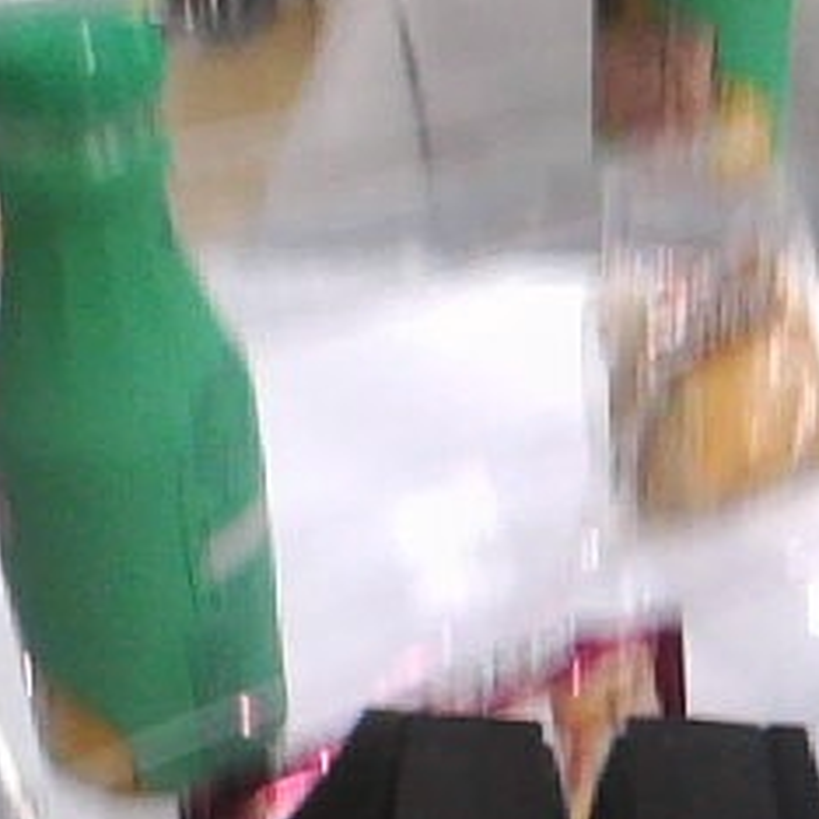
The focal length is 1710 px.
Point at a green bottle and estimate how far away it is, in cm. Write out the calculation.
Position in the image: (117, 439)
Edge pixels: (71, 5), (155, 788)
Apparent size = √((155 - 71)² + (788 - 5)²) = 787 px
True size ≈ 18.9 cm
Depth = focal length × true size / apparent size = 1710 × 18.9 / 787 = 41.1 cm
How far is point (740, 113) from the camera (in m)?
0.549
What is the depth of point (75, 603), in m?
0.405
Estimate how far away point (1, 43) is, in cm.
35.0
